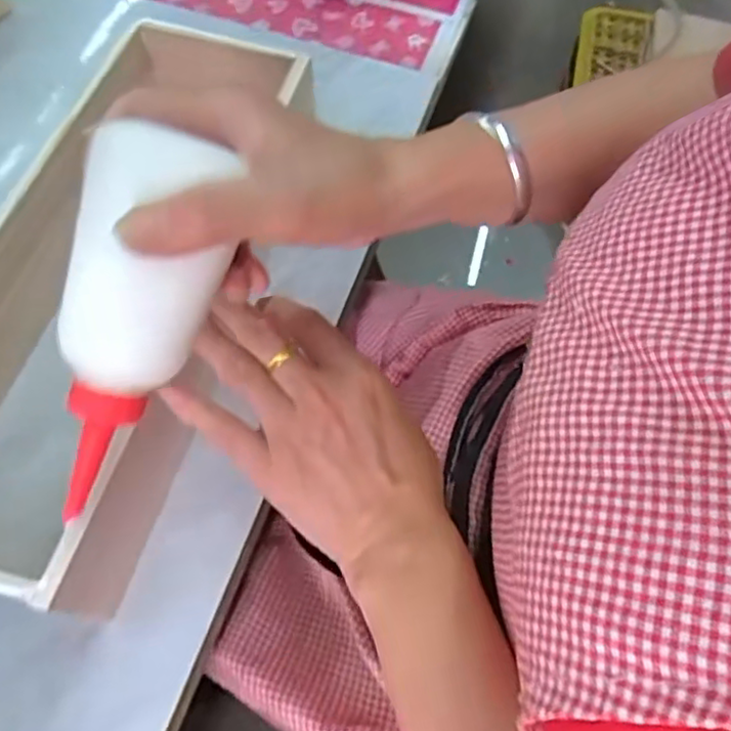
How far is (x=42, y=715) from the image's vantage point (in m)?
0.364

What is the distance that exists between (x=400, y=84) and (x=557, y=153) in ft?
0.847

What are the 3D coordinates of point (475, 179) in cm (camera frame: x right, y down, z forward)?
(5.1, -8.7, 29.8)

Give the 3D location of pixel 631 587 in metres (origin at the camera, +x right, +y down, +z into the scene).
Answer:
(0.069, 0.056, 0.180)

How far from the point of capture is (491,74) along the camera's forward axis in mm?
1552

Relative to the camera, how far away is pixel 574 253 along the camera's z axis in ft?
0.911

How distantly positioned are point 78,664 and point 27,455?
0.399ft

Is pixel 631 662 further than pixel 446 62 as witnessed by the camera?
No

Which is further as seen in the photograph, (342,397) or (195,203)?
(342,397)

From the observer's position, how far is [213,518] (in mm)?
390

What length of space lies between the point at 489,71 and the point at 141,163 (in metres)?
1.496

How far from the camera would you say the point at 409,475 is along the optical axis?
0.340 metres

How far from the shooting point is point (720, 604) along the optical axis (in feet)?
0.528

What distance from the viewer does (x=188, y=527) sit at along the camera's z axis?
387mm

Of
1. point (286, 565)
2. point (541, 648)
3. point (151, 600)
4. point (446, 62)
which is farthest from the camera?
point (446, 62)

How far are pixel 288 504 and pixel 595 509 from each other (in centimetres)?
17.7

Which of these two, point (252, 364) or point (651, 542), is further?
point (252, 364)

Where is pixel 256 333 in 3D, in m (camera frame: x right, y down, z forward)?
(-0.053, -0.018, 0.333)

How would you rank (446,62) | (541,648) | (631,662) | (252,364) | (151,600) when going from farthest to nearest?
1. (446,62)
2. (151,600)
3. (252,364)
4. (541,648)
5. (631,662)

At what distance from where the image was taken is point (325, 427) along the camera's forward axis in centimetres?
32.9

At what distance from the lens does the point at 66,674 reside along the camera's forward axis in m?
0.370

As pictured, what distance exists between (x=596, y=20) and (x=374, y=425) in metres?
1.066

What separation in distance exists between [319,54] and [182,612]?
0.413m
